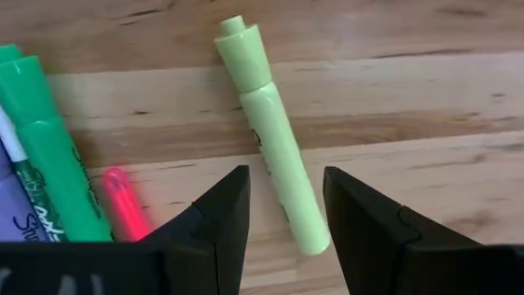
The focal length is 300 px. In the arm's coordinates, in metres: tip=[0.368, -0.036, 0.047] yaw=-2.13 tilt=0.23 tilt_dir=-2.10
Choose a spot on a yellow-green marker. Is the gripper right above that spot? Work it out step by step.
Yellow-green marker: at (276, 161)
Where the gripper would land: (273, 152)
Gap right in the picture ≈ 0.001 m
Gap up in the picture ≈ -0.004 m
Picture right, in the arm's axes = (cos(yaw), sin(yaw)) = (cos(-2.13), sin(-2.13)) = (-0.531, -0.848)
Picture up, in the arm's axes = (-sin(yaw), cos(yaw)) = (0.848, -0.531)
Move = gap right × picture right + gap up × picture up = 0.001 × (-0.531, -0.848) + (-0.004) × (0.848, -0.531) = (-0.004, 0.001) m
New position = tip + move = (0.368, -0.036) + (-0.004, 0.001) = (0.364, -0.035) m
Distance to move = √((-0.004)² + 0.001²) = 0.004 m
Lined up (within 0.02 m)? 0.004 < 0.02, so yes
